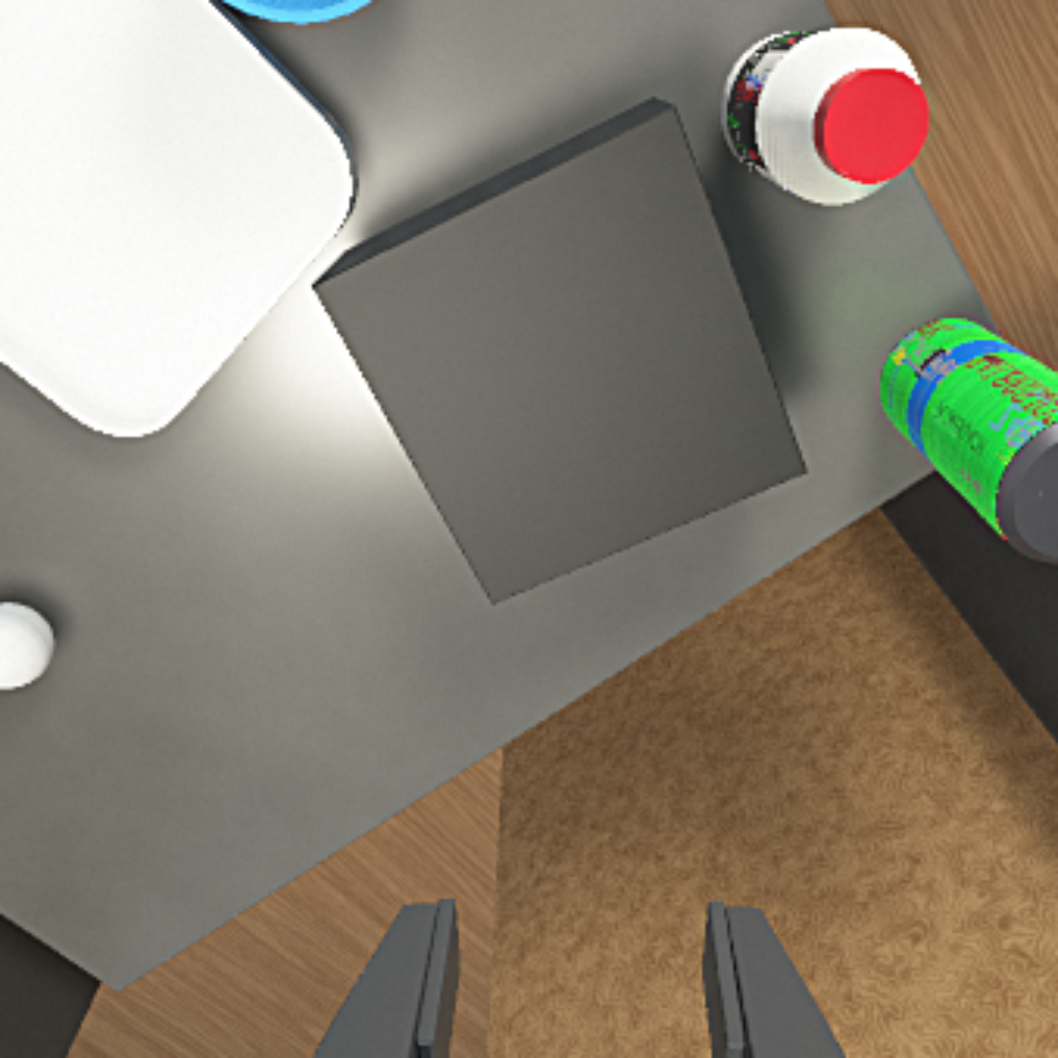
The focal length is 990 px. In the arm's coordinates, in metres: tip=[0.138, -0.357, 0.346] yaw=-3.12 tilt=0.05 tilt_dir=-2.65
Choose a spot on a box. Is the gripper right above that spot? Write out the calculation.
Box: at (566, 354)
Where the gripper would land: (553, 384)
Offset right in the image ≈ 0.005 m
Offset up in the image ≈ 0.011 m
Image right, in the arm's axes = (cos(yaw), sin(yaw)) = (cos(-3.12), sin(-3.12)) = (-1.000, -0.022)
Image up, in the arm's axes = (-sin(yaw), cos(yaw)) = (0.022, -1.000)
Move = offset right × image right + offset up × image up = 0.005 × (-1.000, -0.022) + 0.011 × (0.022, -1.000) = (-0.005, -0.011) m
New position = tip + move = (0.138, -0.357) + (-0.005, -0.011) = (0.133, -0.368) m
Length of the move = √((-0.005)² + (-0.011)²) = 0.012 m
Lined up (within 0.02 m)? 0.012 < 0.02, so yes
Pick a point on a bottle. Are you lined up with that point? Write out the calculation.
Bottle: at (825, 113)
Where the gripper would land: (553, 384)
Offset right in the image ≈ 0.077 m
Offset up in the image ≈ 0.091 m
Image right, in the arm's axes = (cos(yaw), sin(yaw)) = (cos(-3.12), sin(-3.12)) = (-1.000, -0.022)
Image up, in the arm's axes = (-sin(yaw), cos(yaw)) = (0.022, -1.000)
Move = offset right × image right + offset up × image up = 0.077 × (-1.000, -0.022) + 0.091 × (0.022, -1.000) = (-0.075, -0.093) m
New position = tip + move = (0.138, -0.357) + (-0.075, -0.093) = (0.063, -0.450) m
Length of the move = √((-0.075)² + (-0.093)²) = 0.119 m
Lined up (within 0.02 m)? 0.119 ≥ 0.02, so no
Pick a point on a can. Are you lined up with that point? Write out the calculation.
Can: at (1018, 441)
Where the gripper would land: (553, 384)
Offset right in the image ≈ 0.149 m
Offset up in the image ≈ -0.002 m
Image right, in the arm's axes = (cos(yaw), sin(yaw)) = (cos(-3.12), sin(-3.12)) = (-1.000, -0.022)
Image up, in the arm's axes = (-sin(yaw), cos(yaw)) = (0.022, -1.000)
Move = offset right × image right + offset up × image up = 0.149 × (-1.000, -0.022) + (-0.002) × (0.022, -1.000) = (-0.149, -0.001) m
New position = tip + move = (0.138, -0.357) + (-0.149, -0.001) = (-0.011, -0.358) m
Length of the move = √((-0.149)² + (-0.001)²) = 0.149 m
Lined up (within 0.02 m)? 0.149 ≥ 0.02, so no
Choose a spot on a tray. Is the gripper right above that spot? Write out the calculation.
Tray: at (82, 182)
Where the gripper would land: (553, 384)
Offset right in the image ≈ -0.181 m
Offset up in the image ≈ 0.060 m
Image right, in the arm's axes = (cos(yaw), sin(yaw)) = (cos(-3.12), sin(-3.12)) = (-1.000, -0.022)
Image up, in the arm's axes = (-sin(yaw), cos(yaw)) = (0.022, -1.000)
Move = offset right × image right + offset up × image up = -0.181 × (-1.000, -0.022) + 0.060 × (0.022, -1.000) = (0.182, -0.056) m
New position = tip + move = (0.138, -0.357) + (0.182, -0.056) = (0.320, -0.413) m
Length of the move = √(0.182² + (-0.056)²) = 0.190 m
Lined up (within 0.02 m)? 0.190 ≥ 0.02, so no
